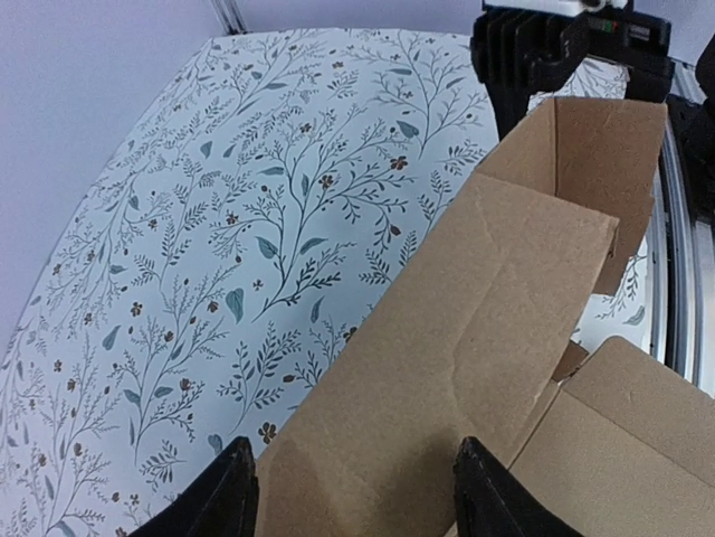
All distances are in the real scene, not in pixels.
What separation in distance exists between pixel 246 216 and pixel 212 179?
8.2 centimetres

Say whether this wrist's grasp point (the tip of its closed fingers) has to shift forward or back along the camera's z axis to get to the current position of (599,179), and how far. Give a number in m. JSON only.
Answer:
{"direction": "forward", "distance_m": 0.063}

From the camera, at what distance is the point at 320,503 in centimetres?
9.2

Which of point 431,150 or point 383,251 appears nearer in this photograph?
point 383,251

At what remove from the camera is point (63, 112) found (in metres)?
0.398

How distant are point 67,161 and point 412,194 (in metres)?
0.482

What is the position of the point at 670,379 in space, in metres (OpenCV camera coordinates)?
(0.234, 0.087, 0.205)

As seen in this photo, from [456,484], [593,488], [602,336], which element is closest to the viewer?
[456,484]

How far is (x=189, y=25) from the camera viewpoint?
55.3 cm

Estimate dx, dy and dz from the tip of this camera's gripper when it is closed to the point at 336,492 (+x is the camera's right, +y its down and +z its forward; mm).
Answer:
(-5, 11, 0)

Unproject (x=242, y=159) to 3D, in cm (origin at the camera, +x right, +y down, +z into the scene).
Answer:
(-13.1, -12.1, 42.2)

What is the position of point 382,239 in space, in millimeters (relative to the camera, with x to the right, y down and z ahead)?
(25, -20, 337)

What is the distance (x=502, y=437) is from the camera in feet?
0.294

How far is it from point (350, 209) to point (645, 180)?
260mm

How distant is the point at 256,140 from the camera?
0.432m

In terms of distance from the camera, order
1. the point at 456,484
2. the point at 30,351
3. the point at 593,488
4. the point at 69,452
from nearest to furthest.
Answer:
1. the point at 456,484
2. the point at 593,488
3. the point at 69,452
4. the point at 30,351

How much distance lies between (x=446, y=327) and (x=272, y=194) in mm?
313

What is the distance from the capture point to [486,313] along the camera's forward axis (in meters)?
0.109

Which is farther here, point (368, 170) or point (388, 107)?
point (388, 107)

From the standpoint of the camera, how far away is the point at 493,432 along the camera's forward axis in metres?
0.091

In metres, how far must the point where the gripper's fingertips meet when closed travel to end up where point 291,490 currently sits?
0.023

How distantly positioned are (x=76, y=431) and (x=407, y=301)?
40.4cm

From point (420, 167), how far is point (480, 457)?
1.053ft

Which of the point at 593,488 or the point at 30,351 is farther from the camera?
the point at 30,351

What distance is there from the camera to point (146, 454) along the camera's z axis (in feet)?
0.937

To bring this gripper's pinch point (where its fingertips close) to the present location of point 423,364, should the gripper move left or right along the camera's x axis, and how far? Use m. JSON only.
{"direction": "right", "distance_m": 0.020}

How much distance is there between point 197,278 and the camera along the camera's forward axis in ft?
1.177
